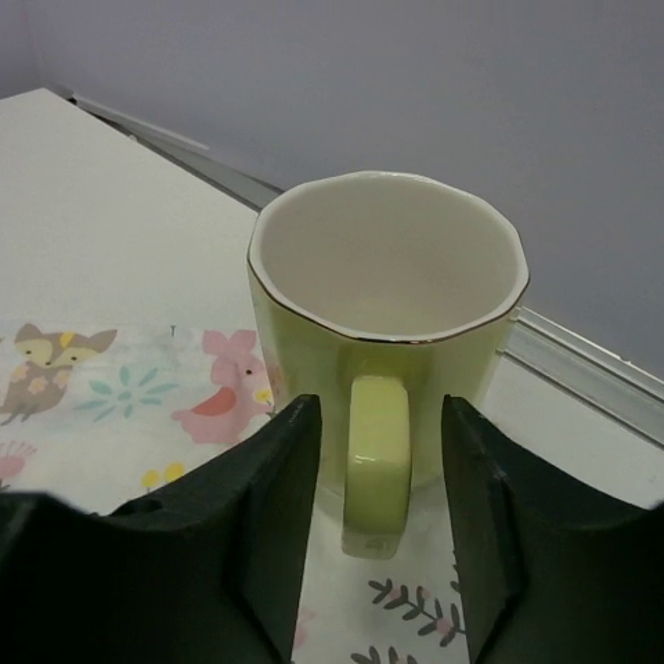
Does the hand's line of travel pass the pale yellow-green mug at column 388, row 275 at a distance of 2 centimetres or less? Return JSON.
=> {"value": true}
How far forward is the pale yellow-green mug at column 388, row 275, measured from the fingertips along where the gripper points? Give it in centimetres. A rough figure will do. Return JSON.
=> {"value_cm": 6}
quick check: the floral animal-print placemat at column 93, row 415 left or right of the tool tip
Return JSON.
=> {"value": "left"}
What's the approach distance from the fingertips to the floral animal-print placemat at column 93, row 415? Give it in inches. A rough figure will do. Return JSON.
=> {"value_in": 2}
